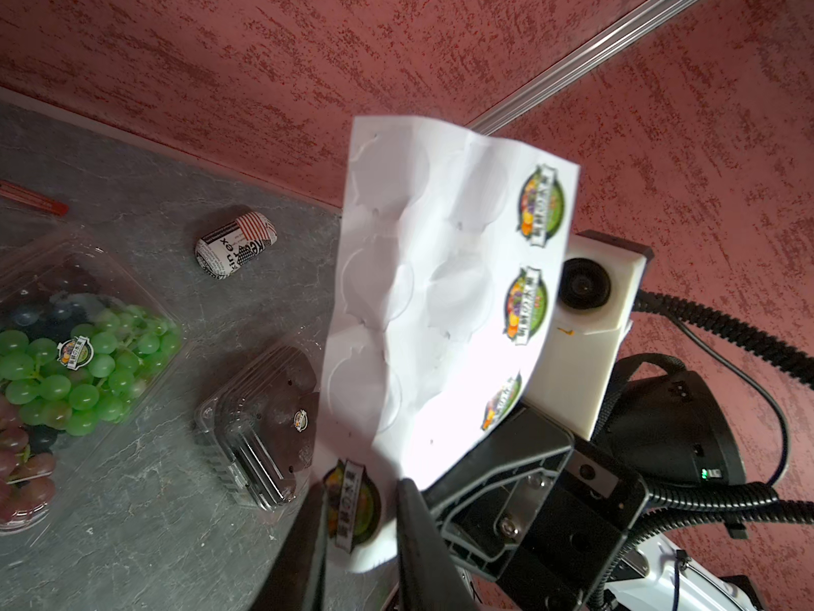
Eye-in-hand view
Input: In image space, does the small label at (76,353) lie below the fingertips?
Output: No.
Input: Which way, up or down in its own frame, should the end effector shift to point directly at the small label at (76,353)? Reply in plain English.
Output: In the end effector's frame, the vertical direction toward the small label at (76,353) is down.
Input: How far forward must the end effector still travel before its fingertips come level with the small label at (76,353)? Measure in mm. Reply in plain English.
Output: Something like 159 mm.
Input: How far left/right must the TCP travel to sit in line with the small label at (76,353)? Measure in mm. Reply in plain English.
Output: For the small label at (76,353): 223 mm to the left.
